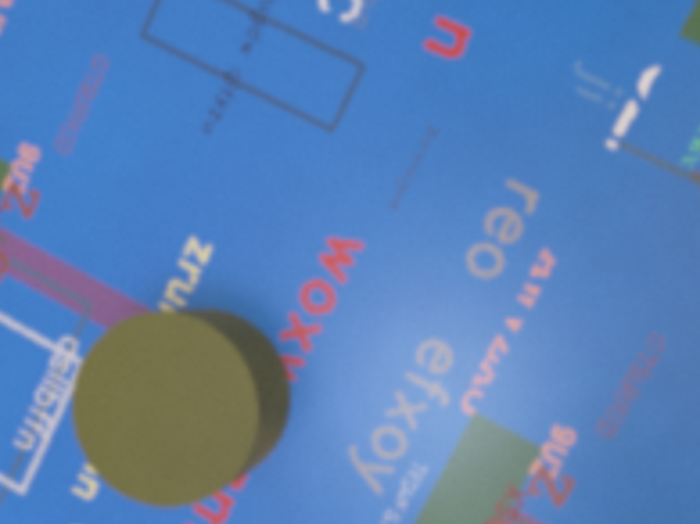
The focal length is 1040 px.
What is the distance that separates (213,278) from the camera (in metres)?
0.357

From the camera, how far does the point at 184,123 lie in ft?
1.180

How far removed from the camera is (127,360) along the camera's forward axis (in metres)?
0.317

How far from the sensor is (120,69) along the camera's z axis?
364 millimetres

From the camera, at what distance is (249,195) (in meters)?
0.355

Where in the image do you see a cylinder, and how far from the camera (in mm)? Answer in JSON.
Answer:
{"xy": [181, 403], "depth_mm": 314}
